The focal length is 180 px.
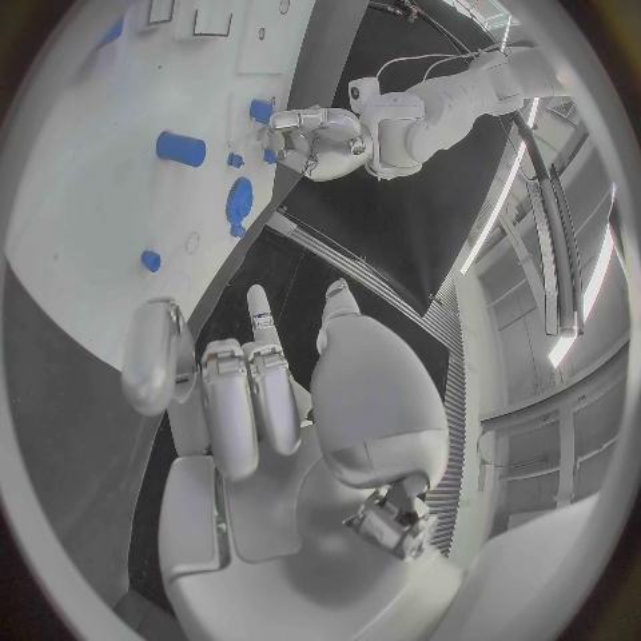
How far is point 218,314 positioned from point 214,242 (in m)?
0.58

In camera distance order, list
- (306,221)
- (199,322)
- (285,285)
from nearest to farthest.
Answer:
1. (199,322)
2. (285,285)
3. (306,221)

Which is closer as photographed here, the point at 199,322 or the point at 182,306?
the point at 182,306

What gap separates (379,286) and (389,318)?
0.25m

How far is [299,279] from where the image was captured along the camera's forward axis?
2.867 feet

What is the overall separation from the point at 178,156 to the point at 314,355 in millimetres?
729

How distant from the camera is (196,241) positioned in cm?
19.1

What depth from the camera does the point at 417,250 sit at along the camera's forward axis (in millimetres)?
1004

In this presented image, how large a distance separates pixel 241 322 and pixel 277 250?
347 mm

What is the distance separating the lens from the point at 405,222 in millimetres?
954

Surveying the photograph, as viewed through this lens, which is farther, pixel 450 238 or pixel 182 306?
pixel 450 238

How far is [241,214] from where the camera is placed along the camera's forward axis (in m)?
0.25

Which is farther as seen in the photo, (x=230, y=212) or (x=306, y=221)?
(x=306, y=221)

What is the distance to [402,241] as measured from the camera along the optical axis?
1011mm

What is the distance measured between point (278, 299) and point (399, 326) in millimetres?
673

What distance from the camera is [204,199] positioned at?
17.1 centimetres

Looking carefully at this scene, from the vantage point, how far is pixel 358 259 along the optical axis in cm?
113.0

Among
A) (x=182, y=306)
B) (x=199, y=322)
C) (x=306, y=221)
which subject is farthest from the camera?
(x=306, y=221)

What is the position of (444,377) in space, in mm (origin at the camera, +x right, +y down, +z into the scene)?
(797, 282, 924)

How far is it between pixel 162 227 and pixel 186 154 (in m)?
0.07

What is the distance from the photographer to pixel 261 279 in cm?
82.5

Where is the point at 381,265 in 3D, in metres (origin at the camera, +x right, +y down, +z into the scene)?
(0.435, -0.290, 1.114)

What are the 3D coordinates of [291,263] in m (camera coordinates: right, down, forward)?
(-0.116, -0.229, 0.889)
